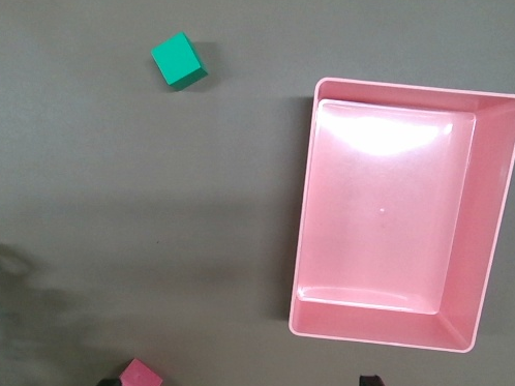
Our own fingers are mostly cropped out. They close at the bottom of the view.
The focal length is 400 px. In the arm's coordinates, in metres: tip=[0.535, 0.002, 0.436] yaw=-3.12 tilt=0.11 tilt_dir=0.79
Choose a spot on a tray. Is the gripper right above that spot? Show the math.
Tray: pixel (493, 235)
Where the gripper would land: (281, 218)
Offset right in the image ≈ 0.265 m
Offset up in the image ≈ -0.008 m
Image right, in the arm's axes = (cos(yaw), sin(yaw)) = (cos(-3.12), sin(-3.12)) = (-1.000, -0.022)
Image up, in the arm's axes = (-sin(yaw), cos(yaw)) = (0.022, -1.000)
Move = offset right × image right + offset up × image up = 0.265 × (-1.000, -0.022) + (-0.008) × (0.022, -1.000) = (-0.265, 0.002) m
Goal = tip + move = (0.535, 0.002) + (-0.265, 0.002) = (0.270, 0.004) m
Length of the move = √((-0.265)² + 0.002²) = 0.265 m
Lined up (within 0.02 m)? 0.265 ≥ 0.02, so no
